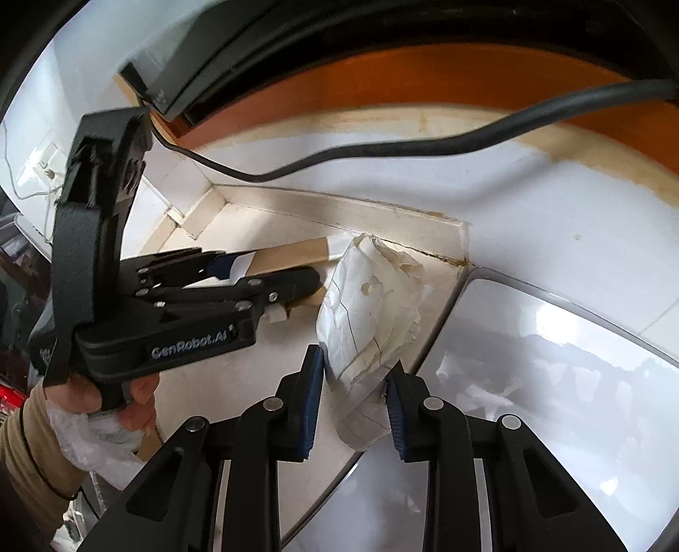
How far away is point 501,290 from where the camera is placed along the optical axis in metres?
0.144

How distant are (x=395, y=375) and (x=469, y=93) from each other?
0.122m

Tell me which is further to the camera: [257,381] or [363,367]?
[257,381]

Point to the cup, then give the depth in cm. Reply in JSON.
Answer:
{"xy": [289, 255], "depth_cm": 15.5}

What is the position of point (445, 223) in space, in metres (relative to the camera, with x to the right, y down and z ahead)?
(0.062, -0.044, 0.156)

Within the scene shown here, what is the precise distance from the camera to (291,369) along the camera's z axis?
6.89 inches

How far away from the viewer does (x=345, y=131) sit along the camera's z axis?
146 mm

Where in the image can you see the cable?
(382, 147)

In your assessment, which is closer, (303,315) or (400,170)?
(400,170)

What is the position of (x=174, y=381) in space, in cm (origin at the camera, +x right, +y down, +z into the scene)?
(-18.2, 9.3, 22.0)

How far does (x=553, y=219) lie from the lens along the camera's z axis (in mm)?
108

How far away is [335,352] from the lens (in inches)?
4.03

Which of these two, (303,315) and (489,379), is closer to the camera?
(489,379)

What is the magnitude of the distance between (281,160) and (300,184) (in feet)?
0.097

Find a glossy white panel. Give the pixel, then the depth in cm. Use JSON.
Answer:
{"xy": [552, 382], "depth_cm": 10.5}

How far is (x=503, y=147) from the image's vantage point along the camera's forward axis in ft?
0.315

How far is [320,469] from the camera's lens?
13.0 centimetres

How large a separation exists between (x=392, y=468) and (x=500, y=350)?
3.49 inches

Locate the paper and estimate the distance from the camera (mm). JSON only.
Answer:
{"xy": [374, 314], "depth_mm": 96}

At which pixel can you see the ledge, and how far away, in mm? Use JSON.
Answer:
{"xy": [340, 208], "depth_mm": 211}

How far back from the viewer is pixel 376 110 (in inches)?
4.67

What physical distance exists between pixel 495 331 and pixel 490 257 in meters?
0.056
